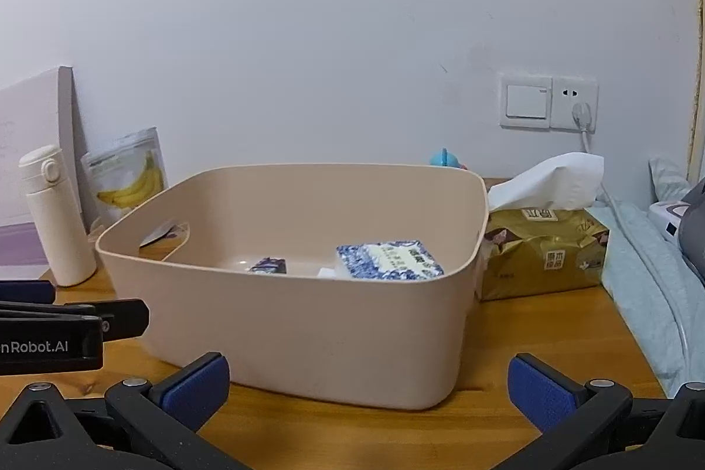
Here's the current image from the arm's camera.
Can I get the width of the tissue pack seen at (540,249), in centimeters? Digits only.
8.2

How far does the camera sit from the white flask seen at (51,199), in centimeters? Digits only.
42.3

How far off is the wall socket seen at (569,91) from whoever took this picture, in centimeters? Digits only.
63.9

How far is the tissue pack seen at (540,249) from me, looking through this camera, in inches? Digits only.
15.0

